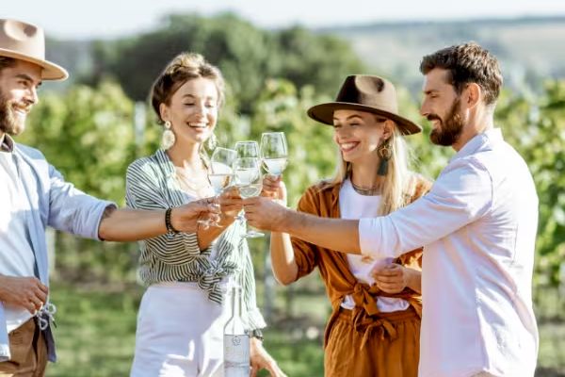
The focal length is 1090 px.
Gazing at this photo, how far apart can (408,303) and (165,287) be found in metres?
0.91

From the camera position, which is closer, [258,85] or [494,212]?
[494,212]

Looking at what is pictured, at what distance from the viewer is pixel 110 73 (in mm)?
43281

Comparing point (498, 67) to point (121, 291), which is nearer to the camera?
point (498, 67)

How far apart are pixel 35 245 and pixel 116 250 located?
11.2 m

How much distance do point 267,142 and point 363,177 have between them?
2.59 ft

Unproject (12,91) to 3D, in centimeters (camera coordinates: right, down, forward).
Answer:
(-93, -33, 378)

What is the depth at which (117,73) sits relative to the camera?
139 feet

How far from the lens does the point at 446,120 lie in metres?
3.65

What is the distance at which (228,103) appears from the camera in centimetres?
957

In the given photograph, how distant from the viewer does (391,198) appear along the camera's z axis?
13.7ft

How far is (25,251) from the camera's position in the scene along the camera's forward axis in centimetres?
377

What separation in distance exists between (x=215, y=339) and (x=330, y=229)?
0.70 metres

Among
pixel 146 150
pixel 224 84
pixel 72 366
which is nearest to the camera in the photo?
pixel 224 84

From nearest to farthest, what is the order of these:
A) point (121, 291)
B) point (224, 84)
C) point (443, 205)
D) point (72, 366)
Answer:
point (443, 205) < point (224, 84) < point (72, 366) < point (121, 291)

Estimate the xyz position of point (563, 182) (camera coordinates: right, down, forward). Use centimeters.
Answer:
(214, -5, 830)

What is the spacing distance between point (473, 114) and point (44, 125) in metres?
13.4

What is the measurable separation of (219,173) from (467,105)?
2.81ft

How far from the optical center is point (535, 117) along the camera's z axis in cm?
946

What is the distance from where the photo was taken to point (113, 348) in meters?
9.96

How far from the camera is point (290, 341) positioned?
10273 mm

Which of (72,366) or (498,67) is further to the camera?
(72,366)

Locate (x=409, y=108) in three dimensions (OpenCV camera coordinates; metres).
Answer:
(1.65, -1.03, 14.20)
